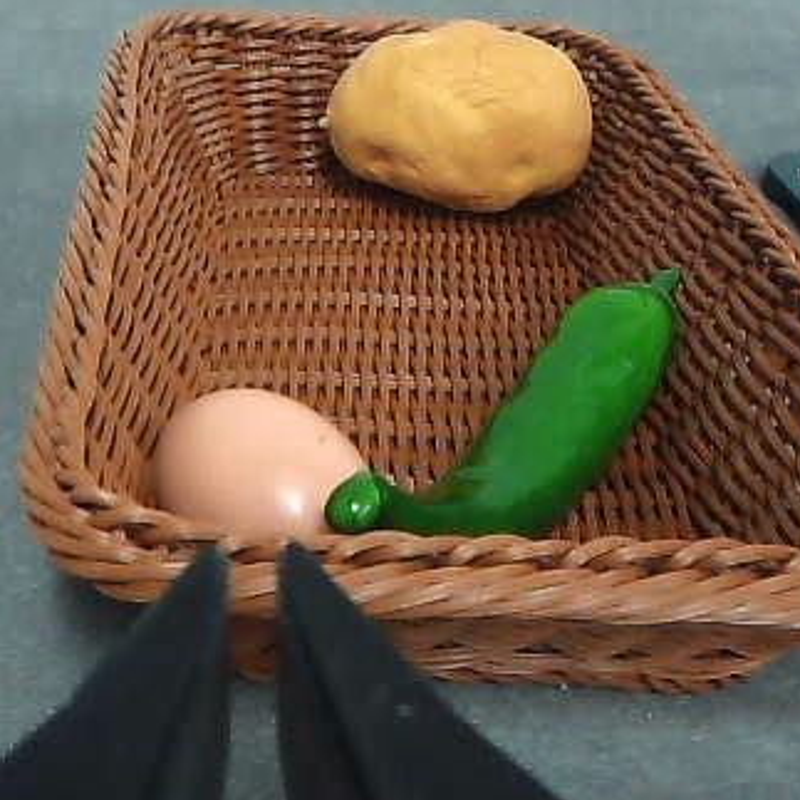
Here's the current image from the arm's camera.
(1) Quick question, how long is the orange-yellow fruit at pixel column 459, row 112?
A. 0.093 m
B. 0.138 m
Solution: A.
(2) Determine whether the orange-yellow fruit at pixel column 459, row 112 is wider than 0.09 m.
A. No
B. Yes
Solution: A.
(3) which of the egg at pixel column 258, row 464 and the green pepper at pixel column 546, row 422 does the camera see from farther away
A. the egg
B. the green pepper
Solution: B.
(4) Estimate depth: the orange-yellow fruit at pixel column 459, row 112.
A. 0.191 m
B. 0.374 m
Solution: B.
(5) how far is the egg at pixel column 258, row 464 from the green pepper at pixel column 546, row 422 in real life
A. 0.079 m
B. 0.137 m
Solution: A.
